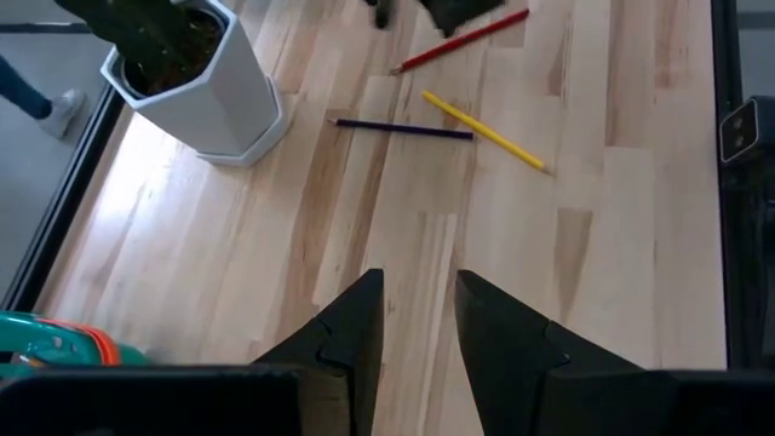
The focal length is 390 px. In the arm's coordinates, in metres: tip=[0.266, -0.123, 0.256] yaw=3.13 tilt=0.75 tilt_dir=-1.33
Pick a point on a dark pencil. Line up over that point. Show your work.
Dark pencil: pixel (345, 122)
Going straight down, the gripper lands at: (469, 348)
Offset right in the image ~ -0.127 m
Offset up in the image ~ 0.257 m
Image right, in the arm's axes = (cos(yaw), sin(yaw)) = (cos(3.13), sin(3.13)) = (-1.000, 0.012)
Image up, in the arm's axes = (-sin(yaw), cos(yaw)) = (-0.012, -1.000)
Move = offset right * image right + offset up * image up = -0.127 * (-1.000, 0.012) + 0.257 * (-0.012, -1.000) = (0.124, -0.259) m
Goal = tip + move = (0.266, -0.123) + (0.124, -0.259) = (0.390, -0.382) m
Length of the move = sqrt(0.124**2 + (-0.259)**2) = 0.287 m
Lined up before the move (within 0.02 m)? 0.287 >= 0.02, so no
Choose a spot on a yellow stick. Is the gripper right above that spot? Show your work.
Yellow stick: pixel (445, 107)
Going straight down, the gripper lands at: (469, 348)
Offset right in the image ~ -0.009 m
Offset up in the image ~ 0.258 m
Image right, in the arm's axes = (cos(yaw), sin(yaw)) = (cos(3.13), sin(3.13)) = (-1.000, 0.012)
Image up, in the arm's axes = (-sin(yaw), cos(yaw)) = (-0.012, -1.000)
Move = offset right * image right + offset up * image up = -0.009 * (-1.000, 0.012) + 0.258 * (-0.012, -1.000) = (0.006, -0.258) m
Goal = tip + move = (0.266, -0.123) + (0.006, -0.258) = (0.272, -0.381) m
Length of the move = sqrt(0.006**2 + (-0.258)**2) = 0.258 m
Lined up (within 0.02 m)? 0.258 >= 0.02, so no
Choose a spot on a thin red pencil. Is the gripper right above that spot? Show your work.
Thin red pencil: pixel (409, 66)
Going straight down, the gripper lands at: (469, 348)
Offset right in the image ~ -0.048 m
Offset up in the image ~ 0.325 m
Image right, in the arm's axes = (cos(yaw), sin(yaw)) = (cos(3.13), sin(3.13)) = (-1.000, 0.012)
Image up, in the arm's axes = (-sin(yaw), cos(yaw)) = (-0.012, -1.000)
Move = offset right * image right + offset up * image up = -0.048 * (-1.000, 0.012) + 0.325 * (-0.012, -1.000) = (0.044, -0.326) m
Goal = tip + move = (0.266, -0.123) + (0.044, -0.326) = (0.310, -0.449) m
Length of the move = sqrt(0.044**2 + (-0.326)**2) = 0.329 m
Lined up (within 0.02 m)? 0.329 >= 0.02, so no
